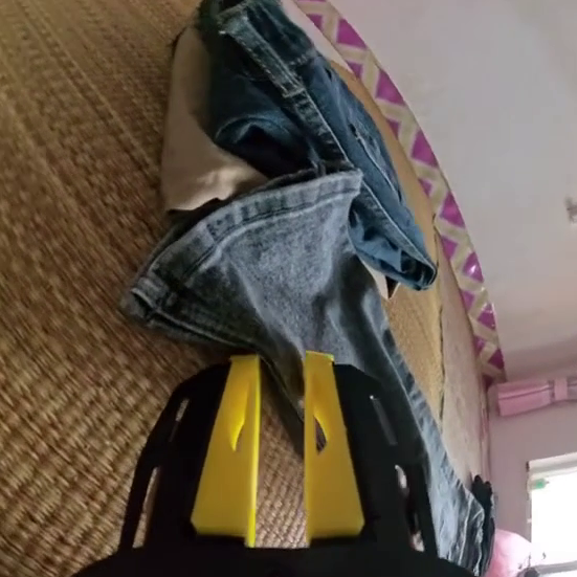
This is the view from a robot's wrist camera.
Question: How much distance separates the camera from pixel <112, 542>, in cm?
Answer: 11.8 centimetres

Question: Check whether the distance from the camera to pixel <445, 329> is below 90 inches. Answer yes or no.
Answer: yes

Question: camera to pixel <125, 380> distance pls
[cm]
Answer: 17.6 centimetres

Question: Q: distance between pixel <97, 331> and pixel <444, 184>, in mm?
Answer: 2548 millimetres

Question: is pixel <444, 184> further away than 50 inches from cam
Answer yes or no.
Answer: yes

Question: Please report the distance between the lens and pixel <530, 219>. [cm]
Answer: 198.6 centimetres

